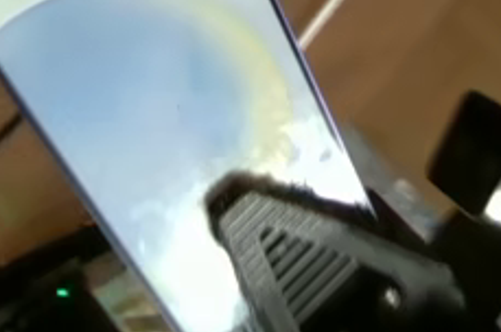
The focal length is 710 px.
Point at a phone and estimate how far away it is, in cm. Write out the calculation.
Location: (121, 16)
Edges: (74, 181), (305, 65)
Apparent size = √((305 - 74)² + (181 - 65)²) = 258 px
Physical size ≈ 7.2 cm
Distance = focal length · physical size / apparent size = 710 · 7.2 / 258 = 19.8 cm
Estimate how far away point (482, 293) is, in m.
0.247
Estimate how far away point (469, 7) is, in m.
0.865
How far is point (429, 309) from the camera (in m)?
0.231
